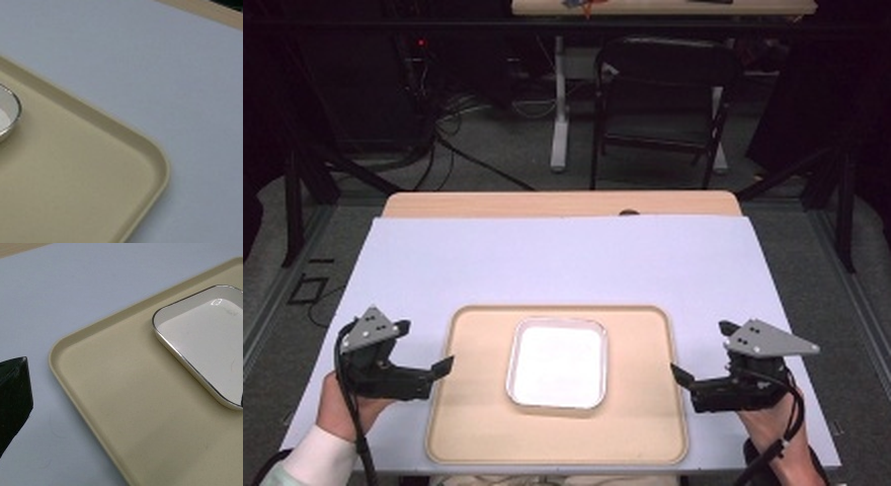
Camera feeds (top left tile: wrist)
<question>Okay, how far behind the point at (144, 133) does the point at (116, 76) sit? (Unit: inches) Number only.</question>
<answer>1.9</answer>
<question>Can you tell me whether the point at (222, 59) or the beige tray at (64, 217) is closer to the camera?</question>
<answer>beige tray at (64, 217)</answer>
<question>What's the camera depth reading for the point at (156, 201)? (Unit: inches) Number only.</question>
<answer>10.2</answer>
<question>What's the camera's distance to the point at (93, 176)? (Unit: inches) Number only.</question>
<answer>10.3</answer>
